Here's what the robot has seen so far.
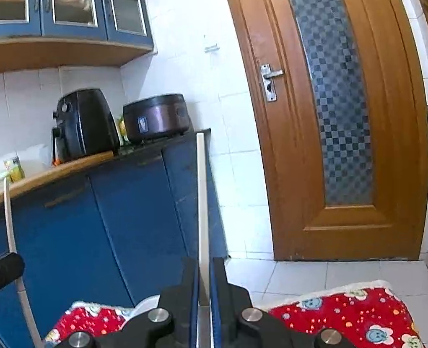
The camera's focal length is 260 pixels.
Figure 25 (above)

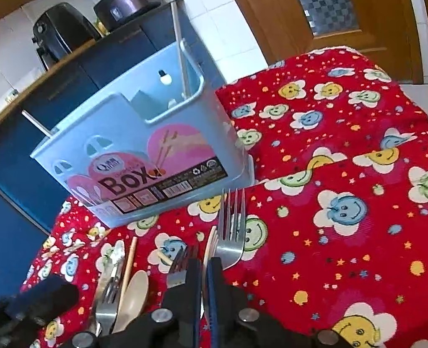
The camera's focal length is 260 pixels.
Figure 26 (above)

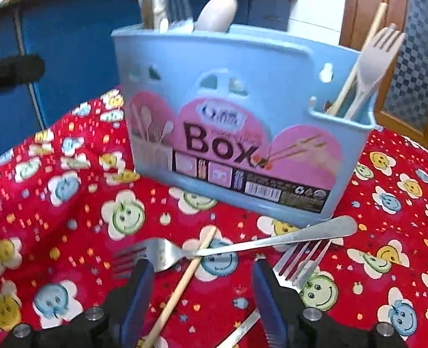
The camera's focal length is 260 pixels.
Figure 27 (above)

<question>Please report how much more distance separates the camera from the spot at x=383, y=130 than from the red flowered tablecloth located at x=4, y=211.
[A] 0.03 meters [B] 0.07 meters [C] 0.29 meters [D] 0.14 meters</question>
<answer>[D]</answer>
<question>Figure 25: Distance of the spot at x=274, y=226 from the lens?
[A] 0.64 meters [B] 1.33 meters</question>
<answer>[B]</answer>
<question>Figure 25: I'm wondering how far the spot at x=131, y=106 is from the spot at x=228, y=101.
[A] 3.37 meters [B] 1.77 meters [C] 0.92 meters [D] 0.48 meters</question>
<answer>[D]</answer>
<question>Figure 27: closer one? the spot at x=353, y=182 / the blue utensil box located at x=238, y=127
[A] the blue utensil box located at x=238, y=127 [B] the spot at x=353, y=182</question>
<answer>[A]</answer>
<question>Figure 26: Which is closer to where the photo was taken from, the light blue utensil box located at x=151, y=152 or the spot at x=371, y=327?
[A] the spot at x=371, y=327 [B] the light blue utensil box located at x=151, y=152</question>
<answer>[A]</answer>
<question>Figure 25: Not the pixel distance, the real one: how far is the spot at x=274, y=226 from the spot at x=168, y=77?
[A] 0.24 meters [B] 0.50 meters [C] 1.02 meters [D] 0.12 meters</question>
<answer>[C]</answer>
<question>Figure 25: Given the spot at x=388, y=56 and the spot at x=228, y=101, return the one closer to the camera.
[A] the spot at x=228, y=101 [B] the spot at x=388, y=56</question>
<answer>[B]</answer>
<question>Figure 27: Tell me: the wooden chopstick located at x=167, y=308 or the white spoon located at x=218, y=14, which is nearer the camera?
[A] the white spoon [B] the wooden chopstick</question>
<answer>[B]</answer>
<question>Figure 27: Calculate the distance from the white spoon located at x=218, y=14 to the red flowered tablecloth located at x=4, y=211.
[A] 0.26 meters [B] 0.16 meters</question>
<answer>[A]</answer>
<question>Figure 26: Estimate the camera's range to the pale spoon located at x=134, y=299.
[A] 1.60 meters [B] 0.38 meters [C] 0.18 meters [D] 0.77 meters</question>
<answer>[C]</answer>
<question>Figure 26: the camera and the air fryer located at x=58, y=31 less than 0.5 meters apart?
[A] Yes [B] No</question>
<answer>[B]</answer>
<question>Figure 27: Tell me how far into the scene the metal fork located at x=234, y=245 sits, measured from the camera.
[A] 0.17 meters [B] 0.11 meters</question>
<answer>[A]</answer>
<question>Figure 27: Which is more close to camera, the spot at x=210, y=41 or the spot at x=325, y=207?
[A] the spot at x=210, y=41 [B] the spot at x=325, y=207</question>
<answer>[A]</answer>
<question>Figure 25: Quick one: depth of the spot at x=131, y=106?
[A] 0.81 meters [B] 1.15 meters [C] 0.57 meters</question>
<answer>[B]</answer>
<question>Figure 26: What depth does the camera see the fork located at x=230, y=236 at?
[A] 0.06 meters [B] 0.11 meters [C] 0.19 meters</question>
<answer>[C]</answer>
